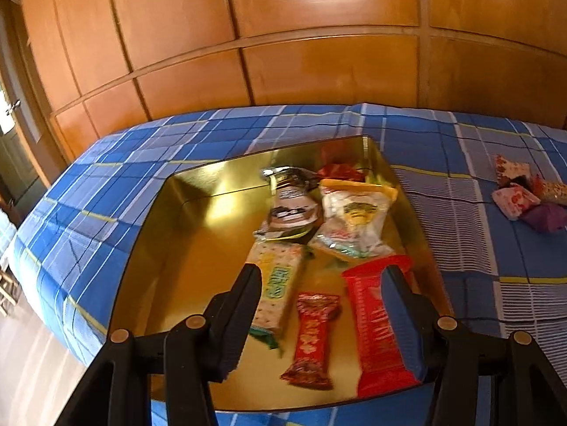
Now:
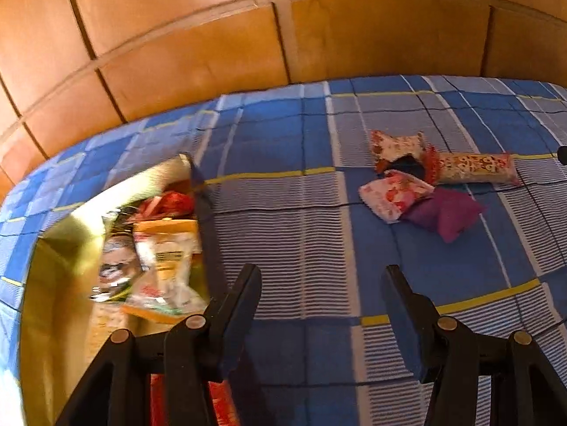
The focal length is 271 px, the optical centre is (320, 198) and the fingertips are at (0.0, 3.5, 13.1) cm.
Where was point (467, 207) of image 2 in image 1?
[562, 214]
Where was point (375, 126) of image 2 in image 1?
[495, 153]
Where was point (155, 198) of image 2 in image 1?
[334, 165]
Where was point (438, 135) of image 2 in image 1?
[537, 169]
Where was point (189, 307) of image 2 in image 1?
[375, 251]
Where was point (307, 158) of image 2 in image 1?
[450, 165]
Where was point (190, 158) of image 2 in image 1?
[372, 140]
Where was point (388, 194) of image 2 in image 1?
[513, 198]
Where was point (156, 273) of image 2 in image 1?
[346, 220]
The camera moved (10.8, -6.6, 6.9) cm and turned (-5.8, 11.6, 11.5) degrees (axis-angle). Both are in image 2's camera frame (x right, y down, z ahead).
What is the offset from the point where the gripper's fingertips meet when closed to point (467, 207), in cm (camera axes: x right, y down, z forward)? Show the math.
Same point in image 1: (562, 214)
Lens distortion: too large to triangulate
Depth ≈ 20.2 cm
Right of the camera ≈ 12.3 cm
Down from the camera ≈ 0.7 cm
From the fingertips = (right, down, depth) - fingertips = (12.3, 0.7, 20.2) - (0.0, 3.5, 13.1) = (12.3, -2.8, 7.1) cm
Would closing now pinch that exact spot? no
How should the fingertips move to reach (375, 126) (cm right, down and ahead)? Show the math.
Same point in image 1: (495, 153)
Lens distortion: too large to triangulate
Depth ≈ 32.9 cm
Right of the camera ≈ 6.9 cm
Down from the camera ≈ -9.1 cm
From the fingertips = (right, down, depth) - fingertips = (6.9, -9.1, 32.9) - (0.0, 3.5, 13.1) = (6.9, -12.6, 19.8) cm
Would closing now pinch that exact spot? no
